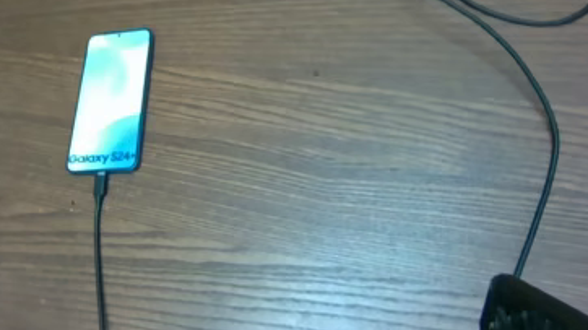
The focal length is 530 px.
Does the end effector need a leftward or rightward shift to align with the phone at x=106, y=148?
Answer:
To reach the phone, the hand has to go left.
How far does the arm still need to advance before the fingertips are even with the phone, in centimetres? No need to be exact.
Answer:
The approach depth from the fingertips to the phone is about 38 centimeters.
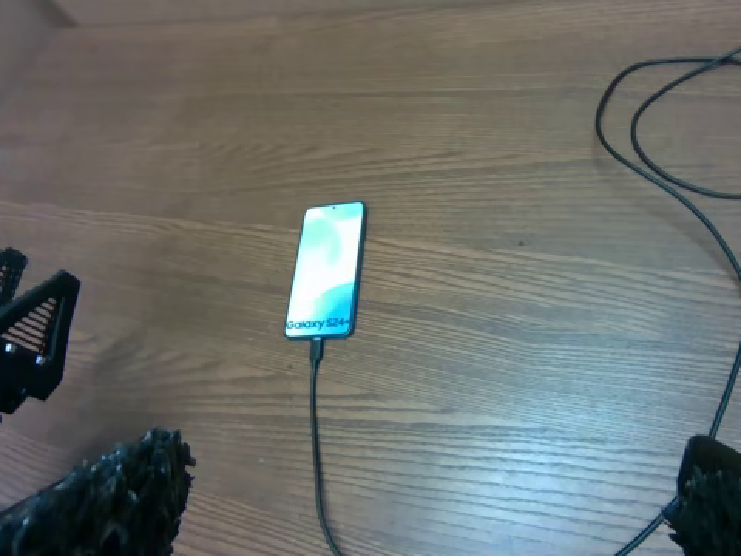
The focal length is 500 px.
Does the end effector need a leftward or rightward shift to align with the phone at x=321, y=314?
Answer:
To reach the phone, the hand has to go left.
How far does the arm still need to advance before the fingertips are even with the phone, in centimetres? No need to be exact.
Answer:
The approach depth from the fingertips to the phone is about 38 centimeters.
